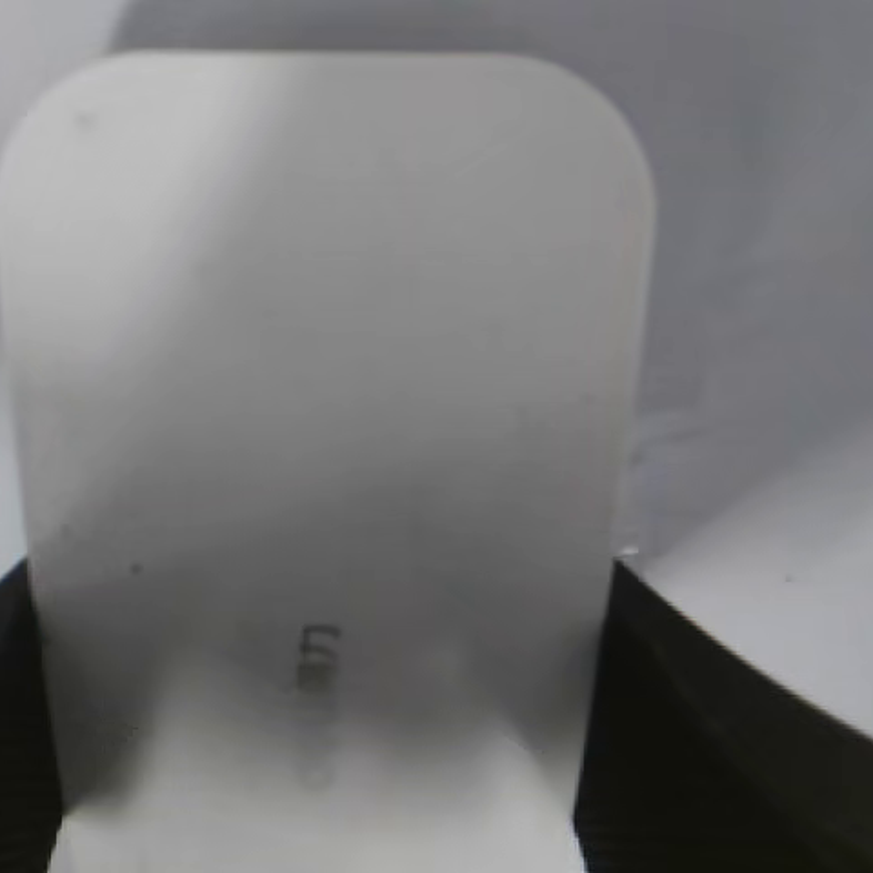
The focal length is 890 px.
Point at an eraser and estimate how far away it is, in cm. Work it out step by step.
Pixel: (324, 417)
Endpoints: (20, 461), (624, 461)
Apparent size = 624 - 20 = 604 px
Actual size ≈ 6.0 cm
Depth = focal length * actual size / apparent size = 890 * 6.0 / 604 = 8.8 cm
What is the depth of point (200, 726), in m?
0.096
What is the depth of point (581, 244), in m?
0.081
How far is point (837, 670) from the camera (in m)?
0.156
